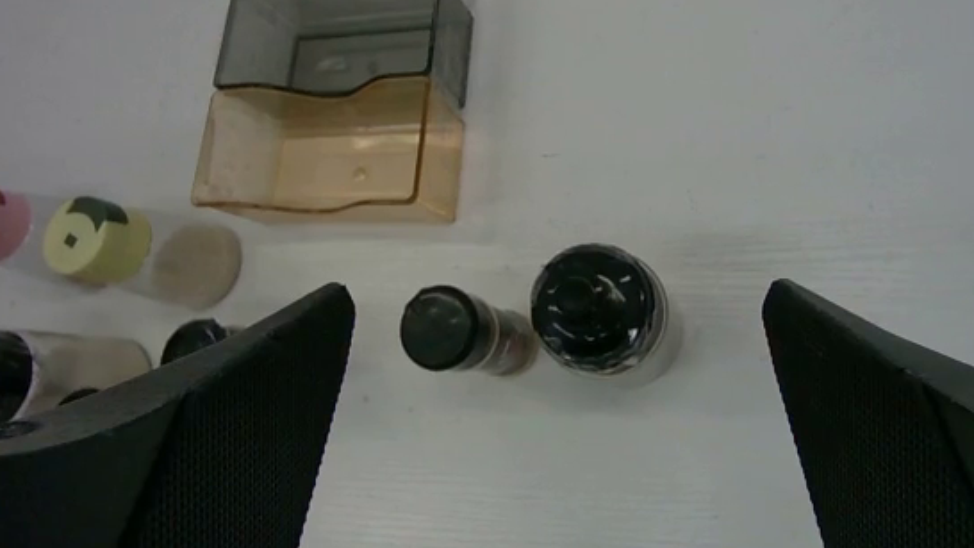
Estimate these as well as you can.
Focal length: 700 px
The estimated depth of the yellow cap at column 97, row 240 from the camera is 40.1 cm.
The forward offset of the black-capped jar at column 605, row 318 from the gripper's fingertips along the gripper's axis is 7.2 cm.
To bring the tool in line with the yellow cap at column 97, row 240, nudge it left.
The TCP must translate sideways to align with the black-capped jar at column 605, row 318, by 1.9 cm right.
